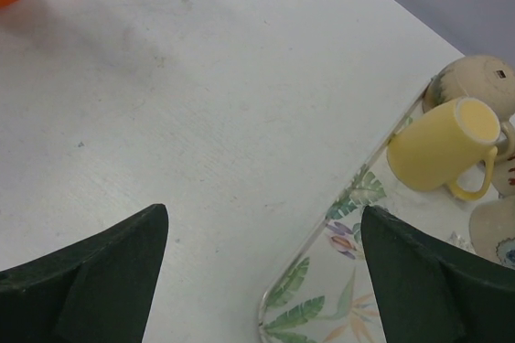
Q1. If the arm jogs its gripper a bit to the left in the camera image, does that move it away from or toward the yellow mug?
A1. Away from.

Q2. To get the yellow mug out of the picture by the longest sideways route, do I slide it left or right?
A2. Left.

